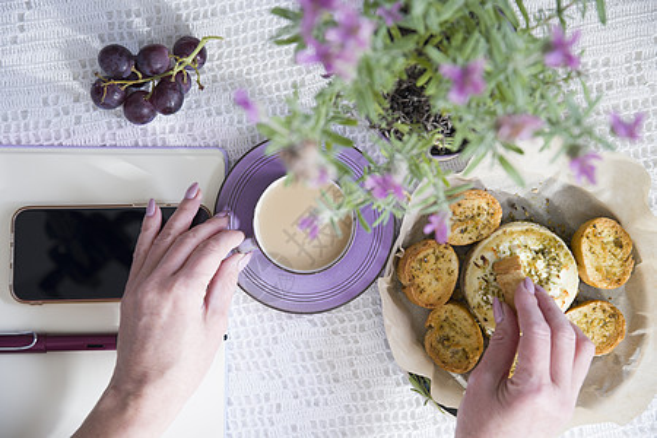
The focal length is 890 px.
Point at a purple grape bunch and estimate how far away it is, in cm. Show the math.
Position in the image: (149, 75)
Opposite edges: (91, 97), (219, 38)
Size in pixels = √((219 - 91)² + (97 - 38)²) = 141 px
True size ≈ 10.3 cm
Depth = focal length × true size / size in pixels = 890 × 10.3 / 141 = 65.0 cm
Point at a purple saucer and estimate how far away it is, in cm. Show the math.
Position in the image: (291, 282)
Opposite edges: (228, 175), (359, 294)
Size in pixels = √((359 - 228)² + (294 - 175)²) = 177 px
True size ≈ 13.2 cm
Depth = focal length × true size / size in pixels = 890 × 13.2 / 177 = 66.4 cm
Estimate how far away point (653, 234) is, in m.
0.662
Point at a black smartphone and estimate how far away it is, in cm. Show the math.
Position in the image: (76, 251)
Opposite edges: (10, 269), (209, 213)
Size in pixels = √((209 - 10)² + (269 - 213)²) = 207 px
True size ≈ 15.2 cm
Depth = focal length × true size / size in pixels = 890 × 15.2 / 207 = 65.4 cm
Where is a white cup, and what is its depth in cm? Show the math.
Position in the image: (288, 231)
Opposite edges: (260, 196), (339, 259)
Size in pixels = √((339 - 260)² + (259 - 196)²) = 101 px
True size ≈ 7.4 cm
Depth = focal length × true size / size in pixels = 890 × 7.4 / 101 = 65.2 cm
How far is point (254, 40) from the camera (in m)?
0.684
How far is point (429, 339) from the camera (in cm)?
66.0
